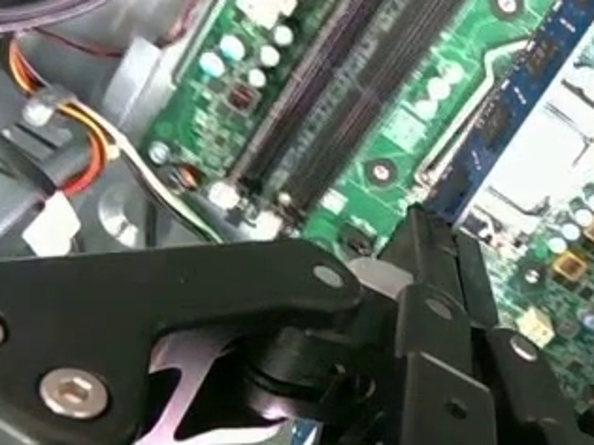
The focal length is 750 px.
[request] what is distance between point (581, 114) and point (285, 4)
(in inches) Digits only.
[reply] 4.3
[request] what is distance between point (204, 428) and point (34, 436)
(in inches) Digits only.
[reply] 1.6
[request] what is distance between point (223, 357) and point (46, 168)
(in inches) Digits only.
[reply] 6.5
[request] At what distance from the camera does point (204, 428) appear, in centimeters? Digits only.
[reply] 10.7
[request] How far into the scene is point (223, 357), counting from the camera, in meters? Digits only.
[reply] 0.114
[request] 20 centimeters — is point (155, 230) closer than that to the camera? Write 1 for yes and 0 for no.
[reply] 0
